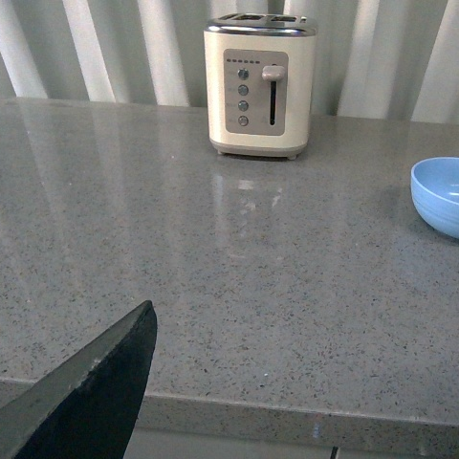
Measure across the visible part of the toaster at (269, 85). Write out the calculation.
Real size ≈ 14.1 cm
Opposite edges: (207, 81), (311, 88)
Apparent size = √((311 - 207)² + (88 - 81)²) = 104 px
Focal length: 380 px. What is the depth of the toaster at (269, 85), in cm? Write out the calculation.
Depth = focal length · real size / apparent size = 380 · 14.1 / 104 = 51.5 cm
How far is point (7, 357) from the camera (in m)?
0.260
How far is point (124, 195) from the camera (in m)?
0.468
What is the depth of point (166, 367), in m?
0.257
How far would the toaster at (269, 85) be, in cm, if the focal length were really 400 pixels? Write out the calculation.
Depth = focal length · real size / apparent size = 400 · 14.1 / 104 = 54.2 cm
